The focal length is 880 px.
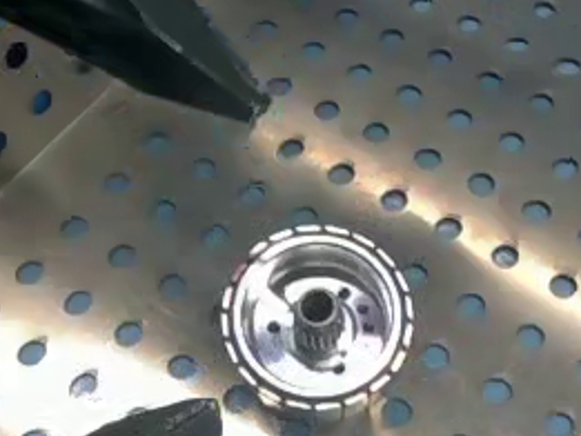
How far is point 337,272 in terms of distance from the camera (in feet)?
0.624

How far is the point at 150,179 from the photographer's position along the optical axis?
9.16 inches

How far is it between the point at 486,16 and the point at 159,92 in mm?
142

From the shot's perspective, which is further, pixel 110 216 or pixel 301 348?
pixel 110 216

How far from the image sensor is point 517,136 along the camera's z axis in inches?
9.08

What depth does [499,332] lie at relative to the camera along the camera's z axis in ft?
0.652

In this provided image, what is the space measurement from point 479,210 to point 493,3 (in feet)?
0.241

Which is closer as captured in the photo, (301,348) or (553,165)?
(301,348)

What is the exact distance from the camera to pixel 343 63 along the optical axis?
0.250 metres

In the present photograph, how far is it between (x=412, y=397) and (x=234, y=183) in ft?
0.241

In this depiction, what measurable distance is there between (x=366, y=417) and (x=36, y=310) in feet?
0.267

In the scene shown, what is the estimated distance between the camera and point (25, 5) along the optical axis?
0.133 meters

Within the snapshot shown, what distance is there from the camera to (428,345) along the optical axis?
19.9 centimetres

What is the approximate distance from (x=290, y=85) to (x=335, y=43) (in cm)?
1.9

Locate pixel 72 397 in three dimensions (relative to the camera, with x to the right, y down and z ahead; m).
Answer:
(-0.048, 0.040, 0.200)

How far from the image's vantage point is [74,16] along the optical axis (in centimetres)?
13.2

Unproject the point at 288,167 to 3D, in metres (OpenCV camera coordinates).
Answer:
(0.000, -0.012, 0.231)

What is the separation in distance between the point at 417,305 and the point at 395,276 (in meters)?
0.026

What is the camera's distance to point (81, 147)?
0.240 m

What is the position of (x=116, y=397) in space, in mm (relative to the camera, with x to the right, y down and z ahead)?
(-38, 40, 199)
